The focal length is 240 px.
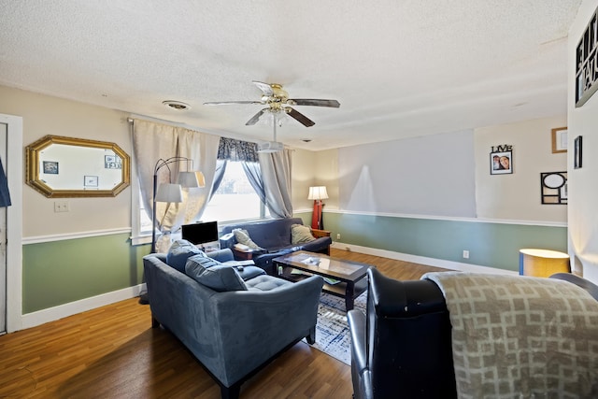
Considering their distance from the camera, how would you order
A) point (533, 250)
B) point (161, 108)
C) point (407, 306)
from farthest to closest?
point (161, 108)
point (533, 250)
point (407, 306)

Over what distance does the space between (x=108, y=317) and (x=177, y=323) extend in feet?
4.25

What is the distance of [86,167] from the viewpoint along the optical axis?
106 inches

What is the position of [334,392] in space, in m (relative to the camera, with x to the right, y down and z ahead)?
(0.24, 1.28, 1.60)

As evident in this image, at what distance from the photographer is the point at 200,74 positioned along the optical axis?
204 centimetres

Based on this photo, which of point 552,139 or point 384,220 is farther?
point 384,220

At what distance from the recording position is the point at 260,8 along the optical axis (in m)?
1.33

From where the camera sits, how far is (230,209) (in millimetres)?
4324

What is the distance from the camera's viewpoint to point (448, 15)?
1377 millimetres

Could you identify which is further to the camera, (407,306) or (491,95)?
(491,95)

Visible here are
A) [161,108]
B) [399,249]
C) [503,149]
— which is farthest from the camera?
[399,249]

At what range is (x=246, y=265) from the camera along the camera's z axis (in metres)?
2.81

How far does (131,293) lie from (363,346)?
3099 mm

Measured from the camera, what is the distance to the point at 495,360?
25.2 inches

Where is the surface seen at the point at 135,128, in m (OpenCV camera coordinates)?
(-2.04, -0.89, 3.03)

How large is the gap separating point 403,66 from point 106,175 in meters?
3.31

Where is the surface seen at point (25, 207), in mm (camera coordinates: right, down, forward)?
(-2681, 82, 2377)

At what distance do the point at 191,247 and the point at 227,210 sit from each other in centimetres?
214

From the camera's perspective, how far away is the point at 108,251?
2875 millimetres

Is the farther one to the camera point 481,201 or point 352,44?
point 481,201

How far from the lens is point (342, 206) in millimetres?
5488

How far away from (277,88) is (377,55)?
85cm

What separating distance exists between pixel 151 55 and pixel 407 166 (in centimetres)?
414
